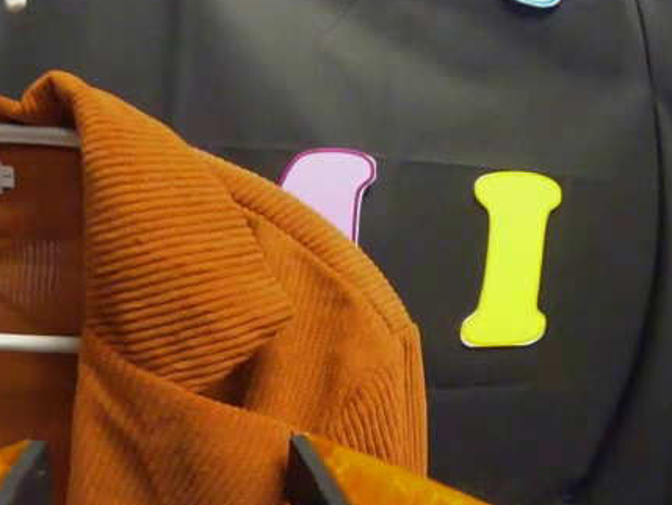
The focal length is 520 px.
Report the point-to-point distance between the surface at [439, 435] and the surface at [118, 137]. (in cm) 72.0
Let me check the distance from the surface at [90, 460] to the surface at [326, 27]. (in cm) 72.0
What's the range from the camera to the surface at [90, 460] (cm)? 14.3
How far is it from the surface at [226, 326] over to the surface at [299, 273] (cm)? 3.5
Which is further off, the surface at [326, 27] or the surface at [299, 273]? surface at [326, 27]
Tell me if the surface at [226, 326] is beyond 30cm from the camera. No.
